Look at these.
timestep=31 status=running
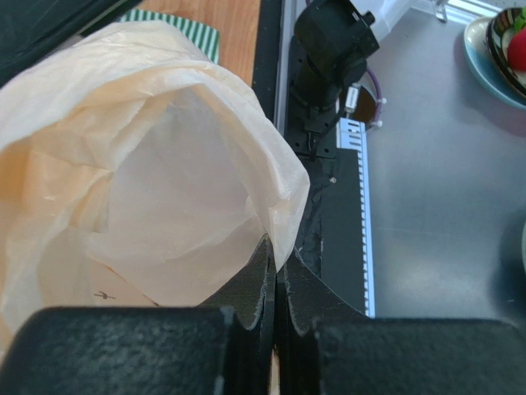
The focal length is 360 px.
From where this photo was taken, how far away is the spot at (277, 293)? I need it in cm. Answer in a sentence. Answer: I'd estimate 9.0 cm.
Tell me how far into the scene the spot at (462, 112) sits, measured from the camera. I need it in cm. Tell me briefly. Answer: Depth: 56.3 cm.
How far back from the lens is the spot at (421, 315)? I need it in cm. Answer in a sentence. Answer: I'd say 41.6 cm.
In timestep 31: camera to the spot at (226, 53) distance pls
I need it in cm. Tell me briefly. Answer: 49.2 cm.
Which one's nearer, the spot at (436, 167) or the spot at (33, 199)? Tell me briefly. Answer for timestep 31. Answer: Closer: the spot at (33, 199)
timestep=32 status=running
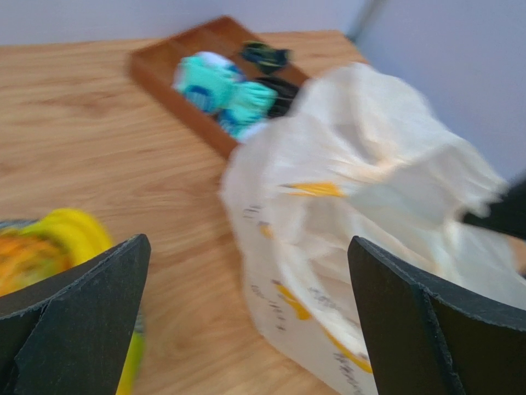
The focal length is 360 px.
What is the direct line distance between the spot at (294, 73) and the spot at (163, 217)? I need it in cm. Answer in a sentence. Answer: They're about 40.2 cm apart.
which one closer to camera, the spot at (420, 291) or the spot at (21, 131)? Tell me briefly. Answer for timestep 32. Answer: The spot at (420, 291).
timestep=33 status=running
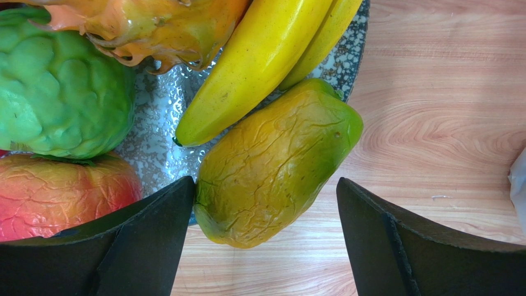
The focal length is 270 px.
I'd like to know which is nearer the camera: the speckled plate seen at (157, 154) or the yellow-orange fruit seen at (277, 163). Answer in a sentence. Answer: The yellow-orange fruit is nearer the lens.
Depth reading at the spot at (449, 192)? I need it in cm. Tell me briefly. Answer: About 22.5 cm from the camera.
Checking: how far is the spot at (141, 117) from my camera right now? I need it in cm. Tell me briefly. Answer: Depth: 17.9 cm.
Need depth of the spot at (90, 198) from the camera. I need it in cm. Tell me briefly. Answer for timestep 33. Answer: Approximately 13.1 cm.
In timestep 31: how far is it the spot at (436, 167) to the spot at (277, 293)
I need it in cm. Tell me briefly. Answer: Around 49.2 cm, point to point.
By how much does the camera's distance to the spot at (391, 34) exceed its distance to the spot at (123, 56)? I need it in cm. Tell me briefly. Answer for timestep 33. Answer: 7.4 cm.
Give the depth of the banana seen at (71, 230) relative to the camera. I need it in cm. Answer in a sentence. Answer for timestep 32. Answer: The camera is 35.3 cm from the banana seen at (71, 230).
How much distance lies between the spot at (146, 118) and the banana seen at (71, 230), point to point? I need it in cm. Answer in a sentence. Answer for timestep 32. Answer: I'd say 27.0 cm.
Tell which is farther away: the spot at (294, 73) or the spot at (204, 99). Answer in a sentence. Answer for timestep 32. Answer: The spot at (294, 73) is more distant.
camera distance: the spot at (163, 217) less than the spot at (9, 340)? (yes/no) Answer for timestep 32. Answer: no
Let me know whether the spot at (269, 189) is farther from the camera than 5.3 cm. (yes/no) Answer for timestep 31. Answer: yes
